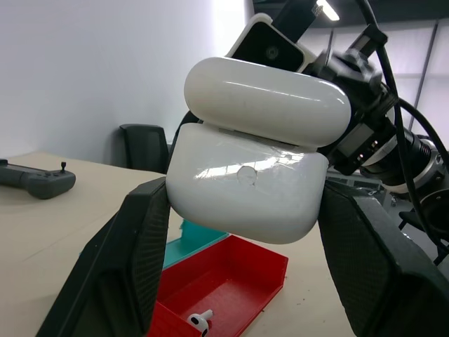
Is the glossy white case at (x=250, y=186) narrow enough to fit in a gripper that opens to 2cm? (yes/no)
no
With the glossy white case at (x=250, y=186) as the reference, is the red tray at (x=231, y=279) down or up on screen?
down
To reach the glossy white case at (x=250, y=186), which is stationary, would the earbud at (x=195, y=319) move closer to the camera or farther from the camera?
closer
To place the earbud at (x=195, y=319) at the glossy white case at (x=250, y=186), would a person move it down or up in the picture?
up
Taking the red tray at (x=231, y=279) as the reference, is the earbud at (x=195, y=319) closer or farther from the camera's point of view?
closer
